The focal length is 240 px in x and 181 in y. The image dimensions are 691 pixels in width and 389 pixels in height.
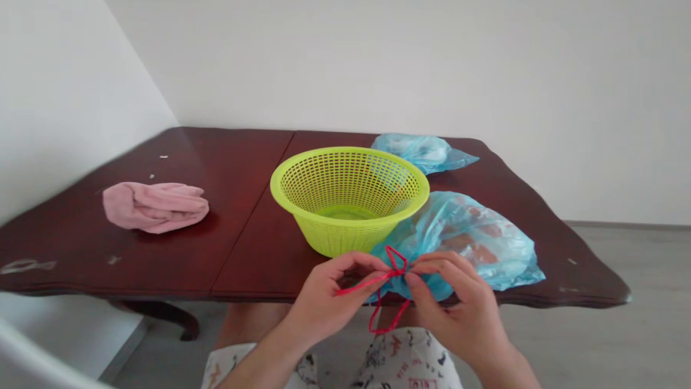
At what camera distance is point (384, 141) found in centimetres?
69.1

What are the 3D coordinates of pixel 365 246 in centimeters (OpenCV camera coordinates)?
(3.5, 11.8, 41.4)

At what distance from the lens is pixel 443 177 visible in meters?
0.842

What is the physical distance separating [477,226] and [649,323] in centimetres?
159.1

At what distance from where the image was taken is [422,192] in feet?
1.247

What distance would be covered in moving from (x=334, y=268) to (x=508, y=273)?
0.287 metres

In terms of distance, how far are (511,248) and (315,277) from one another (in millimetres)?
311

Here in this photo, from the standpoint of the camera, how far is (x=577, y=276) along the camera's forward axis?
50.2cm

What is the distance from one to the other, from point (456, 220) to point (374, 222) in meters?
0.170

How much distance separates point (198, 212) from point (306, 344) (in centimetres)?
43.9

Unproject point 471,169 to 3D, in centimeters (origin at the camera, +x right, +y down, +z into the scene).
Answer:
(45.0, -12.1, 83.6)

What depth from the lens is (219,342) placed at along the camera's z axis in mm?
568

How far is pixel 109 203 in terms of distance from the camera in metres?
0.520

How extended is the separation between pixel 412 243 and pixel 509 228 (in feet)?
0.608

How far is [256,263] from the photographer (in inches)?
19.66

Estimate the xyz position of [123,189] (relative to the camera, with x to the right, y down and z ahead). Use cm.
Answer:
(-46.6, -1.6, 51.9)

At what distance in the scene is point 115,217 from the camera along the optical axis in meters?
0.516

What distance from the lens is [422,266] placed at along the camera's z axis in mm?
296
